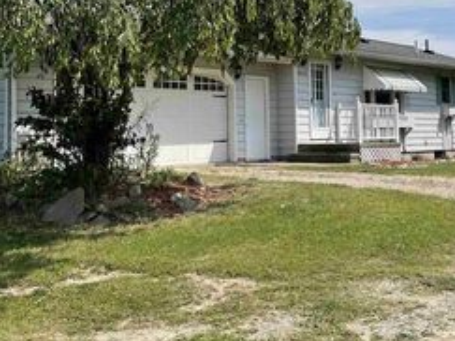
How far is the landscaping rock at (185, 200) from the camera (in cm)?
1121.1
